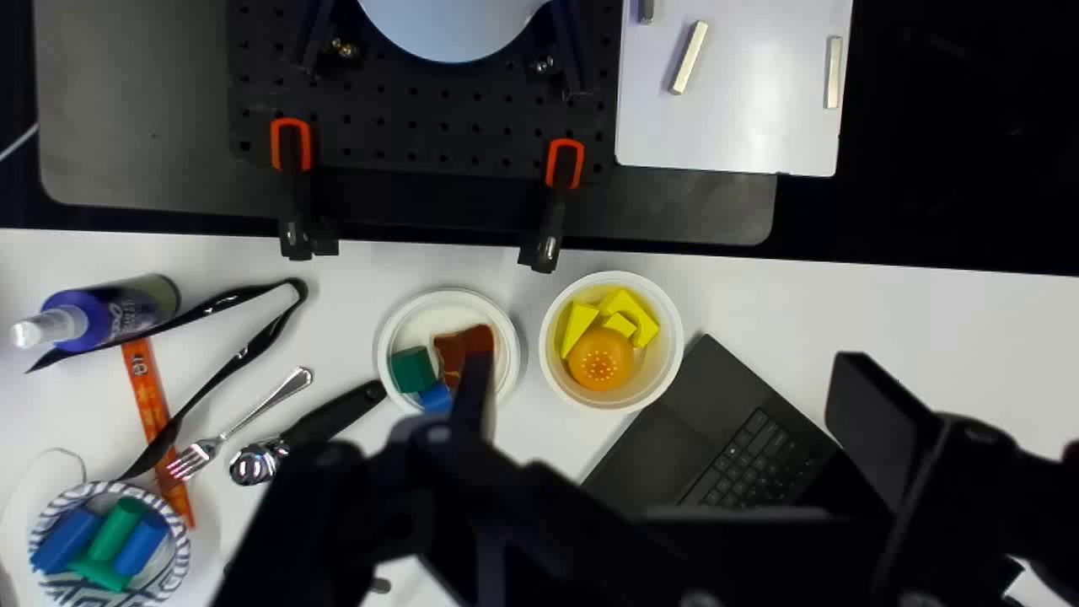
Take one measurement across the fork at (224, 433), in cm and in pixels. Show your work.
True span ≈ 17.8 cm
Edges: (171, 475), (308, 369)
Span in the image = √((308 − 171)² + (475 − 369)²) = 173 px
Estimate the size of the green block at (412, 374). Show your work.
True span ≈ 4.6 cm
Edges: (406, 350), (418, 392)
Span in the image = √((418 − 406)² + (392 − 350)²) = 44 px
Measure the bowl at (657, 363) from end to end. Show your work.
True span ≈ 15.1 cm
Edges: (539, 342), (684, 342)
Span in the image = 684 − 539 = 145 px
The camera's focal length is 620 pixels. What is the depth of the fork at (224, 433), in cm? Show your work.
Distance from the camera = focal length × true span / span in the image = 620 × 17.8 / 173 = 63.8 cm
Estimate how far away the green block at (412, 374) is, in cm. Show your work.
Distance from the camera = focal length × true span / span in the image = 620 × 4.6 / 44 = 64.8 cm
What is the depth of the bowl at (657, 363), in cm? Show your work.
Distance from the camera = focal length × true span / span in the image = 620 × 15.1 / 145 = 64.6 cm
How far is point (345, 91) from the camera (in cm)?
60.7
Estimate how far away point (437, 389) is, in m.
0.661
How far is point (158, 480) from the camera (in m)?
0.643
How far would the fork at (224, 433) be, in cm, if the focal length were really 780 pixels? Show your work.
Distance from the camera = focal length × true span / span in the image = 780 × 17.8 / 173 = 80.3 cm
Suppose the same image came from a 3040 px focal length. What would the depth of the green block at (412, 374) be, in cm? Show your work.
Distance from the camera = focal length × true span / span in the image = 3040 × 4.6 / 44 = 317.8 cm
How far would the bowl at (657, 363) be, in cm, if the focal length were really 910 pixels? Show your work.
Distance from the camera = focal length × true span / span in the image = 910 × 15.1 / 145 = 94.8 cm
